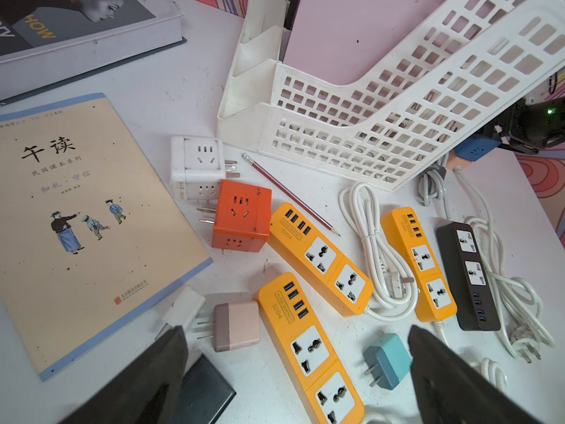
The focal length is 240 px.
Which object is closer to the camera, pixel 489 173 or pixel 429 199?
pixel 429 199

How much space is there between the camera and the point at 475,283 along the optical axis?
1.163 ft

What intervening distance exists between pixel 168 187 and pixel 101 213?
0.239 ft

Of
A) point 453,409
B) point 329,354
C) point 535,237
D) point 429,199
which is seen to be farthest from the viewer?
point 535,237

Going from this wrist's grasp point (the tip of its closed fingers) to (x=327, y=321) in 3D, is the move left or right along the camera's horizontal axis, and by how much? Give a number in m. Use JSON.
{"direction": "right", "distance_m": 0.053}

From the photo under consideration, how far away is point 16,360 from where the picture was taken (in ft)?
0.694

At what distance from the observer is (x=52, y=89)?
314 mm

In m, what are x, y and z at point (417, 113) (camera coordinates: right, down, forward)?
(0.165, -0.113, 0.278)

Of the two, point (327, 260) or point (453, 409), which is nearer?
point (453, 409)

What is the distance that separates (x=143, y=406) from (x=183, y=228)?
0.227 metres

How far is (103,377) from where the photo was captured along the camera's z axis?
0.221m

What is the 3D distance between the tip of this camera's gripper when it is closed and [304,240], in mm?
207

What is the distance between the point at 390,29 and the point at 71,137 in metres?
0.408

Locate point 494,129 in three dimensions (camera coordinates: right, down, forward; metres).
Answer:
(0.398, -0.144, 0.419)

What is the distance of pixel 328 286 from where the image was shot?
28.5 cm

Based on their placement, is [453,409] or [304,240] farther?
[304,240]

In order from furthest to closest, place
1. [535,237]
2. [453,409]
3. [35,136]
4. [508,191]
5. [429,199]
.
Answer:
[508,191], [535,237], [429,199], [35,136], [453,409]

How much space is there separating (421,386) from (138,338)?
25.2 centimetres

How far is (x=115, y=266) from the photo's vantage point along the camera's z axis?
0.256 metres

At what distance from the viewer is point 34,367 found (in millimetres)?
213

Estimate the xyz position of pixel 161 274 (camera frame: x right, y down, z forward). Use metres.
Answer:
(-0.130, 0.063, 0.265)

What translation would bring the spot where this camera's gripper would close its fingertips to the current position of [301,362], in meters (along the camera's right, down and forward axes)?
(0.015, 0.096, 0.149)

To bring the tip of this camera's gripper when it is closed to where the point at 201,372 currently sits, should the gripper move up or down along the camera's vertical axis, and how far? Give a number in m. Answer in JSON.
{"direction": "down", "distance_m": 0.089}

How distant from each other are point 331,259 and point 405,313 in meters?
0.114

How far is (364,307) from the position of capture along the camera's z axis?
286 mm

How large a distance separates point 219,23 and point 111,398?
56.4 centimetres

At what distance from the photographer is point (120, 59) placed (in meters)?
0.355
